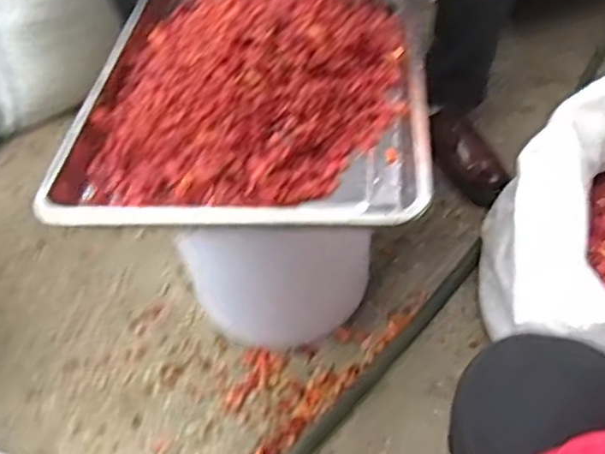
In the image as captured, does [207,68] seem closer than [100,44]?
Yes

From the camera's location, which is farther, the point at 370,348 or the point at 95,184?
the point at 370,348

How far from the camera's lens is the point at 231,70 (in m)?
0.739

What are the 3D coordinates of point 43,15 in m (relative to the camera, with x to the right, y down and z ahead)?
(-0.521, -0.423, 1.353)

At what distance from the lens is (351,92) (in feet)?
2.594

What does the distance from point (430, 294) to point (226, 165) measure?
18.95 inches

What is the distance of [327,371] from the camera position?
38.73 inches

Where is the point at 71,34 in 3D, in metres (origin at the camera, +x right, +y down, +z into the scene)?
(-0.478, -0.397, 1.397)

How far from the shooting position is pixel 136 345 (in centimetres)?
105.9

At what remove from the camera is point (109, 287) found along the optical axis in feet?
3.761

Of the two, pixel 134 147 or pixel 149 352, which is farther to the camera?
pixel 149 352

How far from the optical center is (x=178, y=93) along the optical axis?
2.459 ft

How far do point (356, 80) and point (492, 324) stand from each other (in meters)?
0.421

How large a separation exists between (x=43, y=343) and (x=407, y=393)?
56.0 cm

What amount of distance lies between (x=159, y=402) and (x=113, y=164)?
393mm

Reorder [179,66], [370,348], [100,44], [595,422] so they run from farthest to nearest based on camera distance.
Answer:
1. [100,44]
2. [370,348]
3. [179,66]
4. [595,422]

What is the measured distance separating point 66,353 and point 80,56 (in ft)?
2.208

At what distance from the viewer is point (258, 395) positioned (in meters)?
0.983

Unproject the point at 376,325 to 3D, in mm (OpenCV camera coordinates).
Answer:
(110, 146, 1043)

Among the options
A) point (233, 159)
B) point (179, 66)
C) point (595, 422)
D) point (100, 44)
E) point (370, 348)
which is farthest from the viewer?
point (100, 44)

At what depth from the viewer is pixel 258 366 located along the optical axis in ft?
3.328

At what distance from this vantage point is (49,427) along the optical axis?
0.961 m

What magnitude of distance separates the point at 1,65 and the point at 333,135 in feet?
3.147
